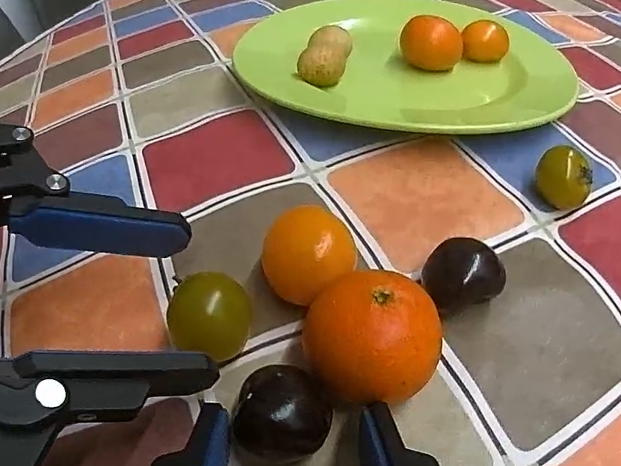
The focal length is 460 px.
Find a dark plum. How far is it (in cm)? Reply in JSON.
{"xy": [280, 412], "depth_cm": 11.1}
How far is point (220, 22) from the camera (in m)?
0.362
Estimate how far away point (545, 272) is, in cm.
15.9
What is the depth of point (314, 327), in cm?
12.5
